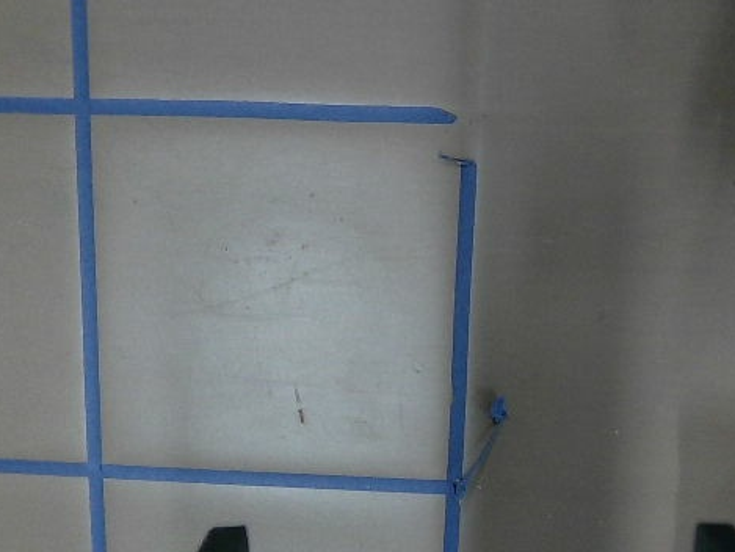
Question: Camera distance of the point at (152, 88) in centimeters? Reply in plain English.
Answer: About 46.0 cm from the camera.

Question: Tell me the distance between the camera and the point at (450, 460). In centimeters, please. Reply in plain English.
Answer: Approximately 47.2 cm.

Question: Depth to the point at (588, 410), please. In centimeters, please. Reply in plain English.
Answer: I'd estimate 45.6 cm.

Question: depth from camera for the point at (547, 450)
In centimeters, please. Reply in plain English.
Answer: Close to 46.3 cm.

Question: How far does the point at (159, 300) lie from the point of view of this shot in centimeters? Reply in plain English.
Answer: The camera is 48.0 cm from the point at (159, 300).

